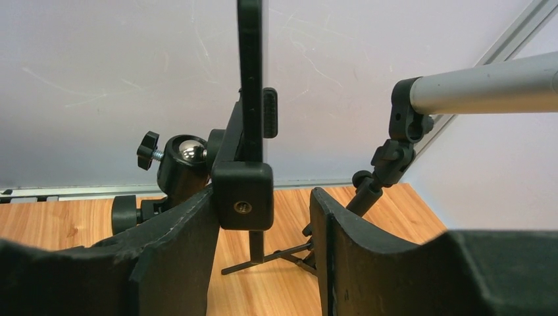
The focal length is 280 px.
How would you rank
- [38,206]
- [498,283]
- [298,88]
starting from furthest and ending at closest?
[298,88] → [38,206] → [498,283]

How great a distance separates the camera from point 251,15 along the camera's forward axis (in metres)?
0.086

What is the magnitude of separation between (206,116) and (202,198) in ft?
0.881

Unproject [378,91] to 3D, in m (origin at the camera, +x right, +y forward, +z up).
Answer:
(0.167, 0.462, 0.107)

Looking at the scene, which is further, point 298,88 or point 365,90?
point 365,90

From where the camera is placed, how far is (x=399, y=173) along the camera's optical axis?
0.242 meters

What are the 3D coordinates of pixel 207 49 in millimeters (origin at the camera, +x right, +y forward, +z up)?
(-75, 309, 118)

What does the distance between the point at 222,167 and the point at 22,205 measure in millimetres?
293

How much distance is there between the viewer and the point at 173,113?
0.349 metres

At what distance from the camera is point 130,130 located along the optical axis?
343mm

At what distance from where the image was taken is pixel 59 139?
31.6 cm

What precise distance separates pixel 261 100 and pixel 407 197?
57.5cm

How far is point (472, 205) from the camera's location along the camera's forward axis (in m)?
0.537

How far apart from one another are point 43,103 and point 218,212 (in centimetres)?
27.9

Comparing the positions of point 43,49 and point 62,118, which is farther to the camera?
point 62,118

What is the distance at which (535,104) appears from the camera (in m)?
0.156

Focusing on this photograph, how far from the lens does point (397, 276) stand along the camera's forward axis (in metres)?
0.043

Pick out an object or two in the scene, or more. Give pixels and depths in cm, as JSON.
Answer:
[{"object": "phone stand", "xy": [241, 195], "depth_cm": 11.5}]
